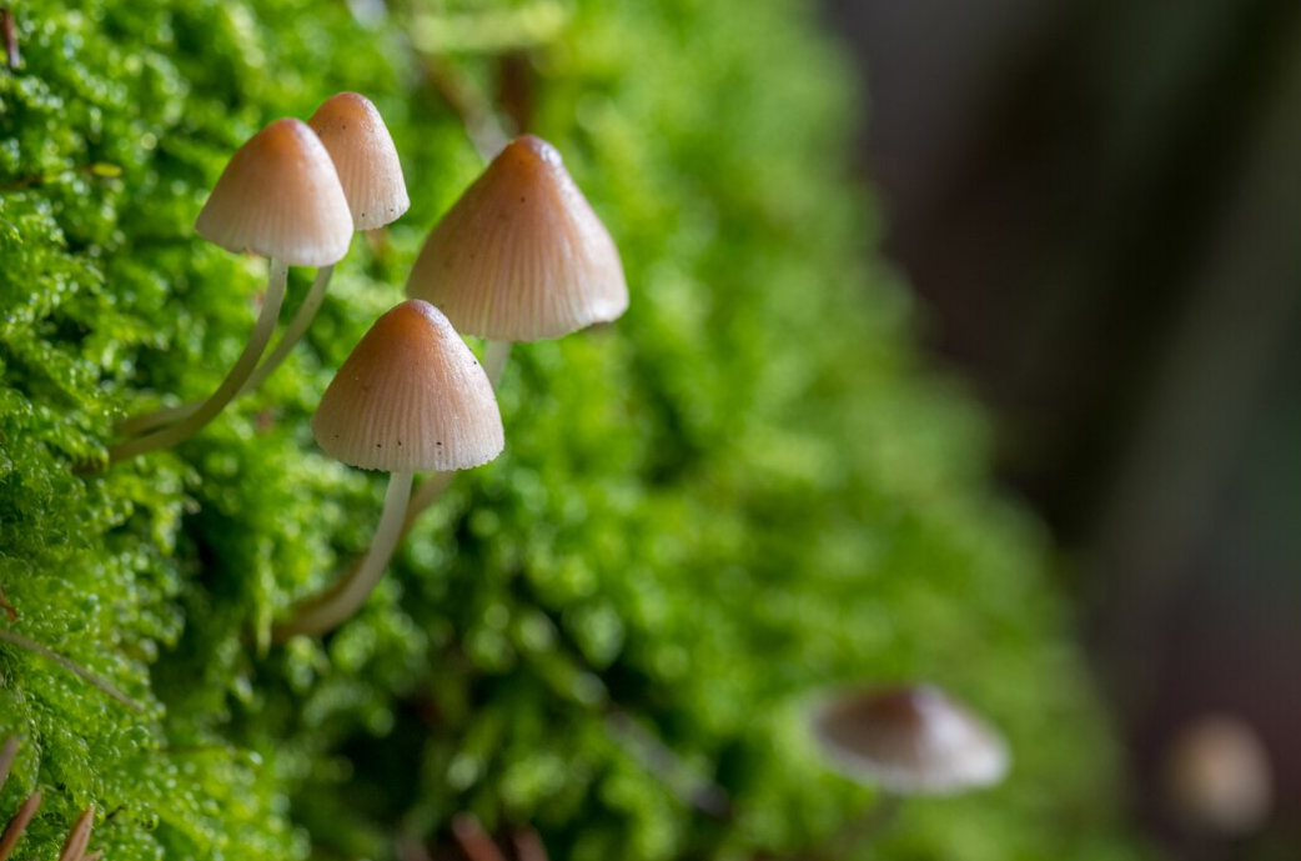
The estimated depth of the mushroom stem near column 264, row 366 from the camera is 11 centimeters.
